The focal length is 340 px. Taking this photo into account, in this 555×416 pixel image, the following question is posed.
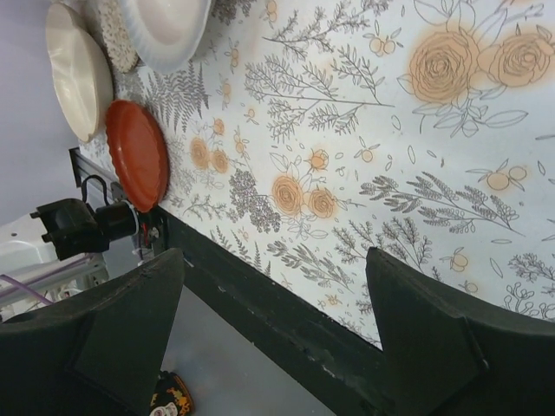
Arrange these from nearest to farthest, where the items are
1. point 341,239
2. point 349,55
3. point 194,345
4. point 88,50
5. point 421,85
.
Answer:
point 421,85
point 349,55
point 341,239
point 88,50
point 194,345

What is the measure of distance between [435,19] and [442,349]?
20.0cm

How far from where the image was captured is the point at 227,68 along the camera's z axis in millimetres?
341

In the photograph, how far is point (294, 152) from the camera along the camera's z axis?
311 millimetres

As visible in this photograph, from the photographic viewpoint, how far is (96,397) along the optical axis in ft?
0.257

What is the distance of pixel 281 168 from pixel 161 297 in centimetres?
22.6

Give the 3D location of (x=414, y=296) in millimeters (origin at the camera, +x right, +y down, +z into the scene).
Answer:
(38, 24, 95)

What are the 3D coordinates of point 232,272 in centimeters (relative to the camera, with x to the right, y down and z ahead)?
(-5.8, 7.9, 44.4)

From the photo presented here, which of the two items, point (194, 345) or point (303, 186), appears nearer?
point (303, 186)

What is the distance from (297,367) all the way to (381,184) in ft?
0.844

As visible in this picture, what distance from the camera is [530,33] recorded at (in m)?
0.175

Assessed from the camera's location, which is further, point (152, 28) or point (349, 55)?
point (152, 28)

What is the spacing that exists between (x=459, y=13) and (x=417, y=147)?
81 mm

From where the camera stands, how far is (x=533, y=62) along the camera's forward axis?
0.177 meters

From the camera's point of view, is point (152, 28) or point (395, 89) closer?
point (395, 89)

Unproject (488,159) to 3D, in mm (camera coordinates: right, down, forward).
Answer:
(127, -32, 204)

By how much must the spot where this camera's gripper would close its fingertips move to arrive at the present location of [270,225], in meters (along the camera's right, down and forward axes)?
(-0.006, -0.004, 0.214)

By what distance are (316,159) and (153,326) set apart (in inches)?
8.44

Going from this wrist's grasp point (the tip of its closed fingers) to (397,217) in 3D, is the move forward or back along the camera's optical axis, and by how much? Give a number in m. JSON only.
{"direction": "forward", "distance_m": 0.108}

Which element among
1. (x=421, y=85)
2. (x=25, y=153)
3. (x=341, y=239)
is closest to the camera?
(x=421, y=85)

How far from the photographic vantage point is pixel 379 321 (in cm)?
12.9

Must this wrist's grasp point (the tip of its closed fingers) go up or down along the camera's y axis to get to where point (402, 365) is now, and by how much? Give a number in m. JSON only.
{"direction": "down", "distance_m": 0.029}

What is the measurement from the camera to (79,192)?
2.720 ft

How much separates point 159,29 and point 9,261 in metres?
0.366

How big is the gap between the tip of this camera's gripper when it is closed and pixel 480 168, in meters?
0.147

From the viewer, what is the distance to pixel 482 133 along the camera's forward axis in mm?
202

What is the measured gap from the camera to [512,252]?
0.209 m
